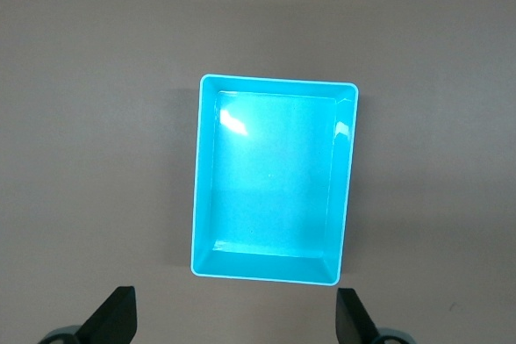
From the fingertips, the distance to the blue container @ (204, 176) comes to 42.2 centimetres.
